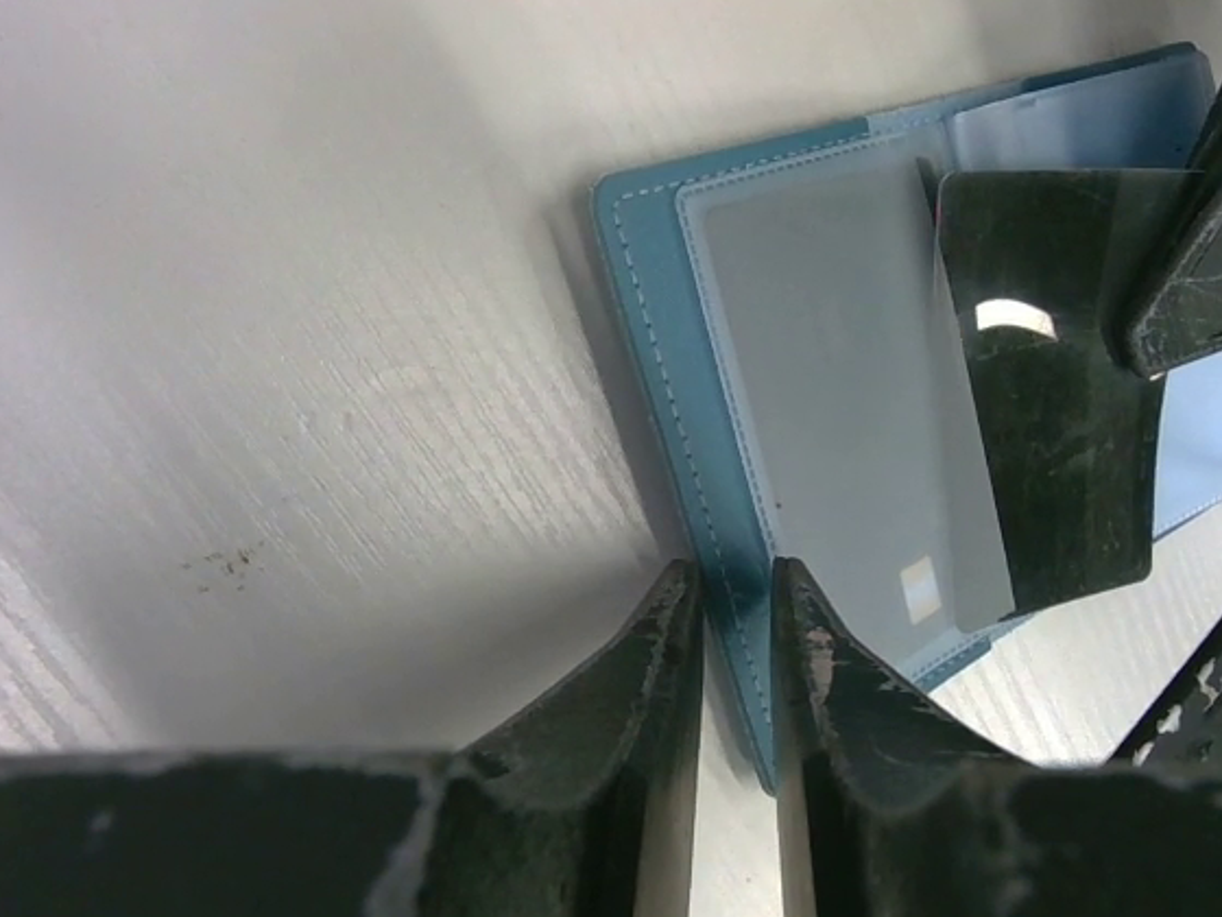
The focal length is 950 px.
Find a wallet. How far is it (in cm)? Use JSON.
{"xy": [775, 274], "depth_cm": 15.2}
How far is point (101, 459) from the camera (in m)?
0.110
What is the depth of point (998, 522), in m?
0.181
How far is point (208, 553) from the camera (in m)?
0.116
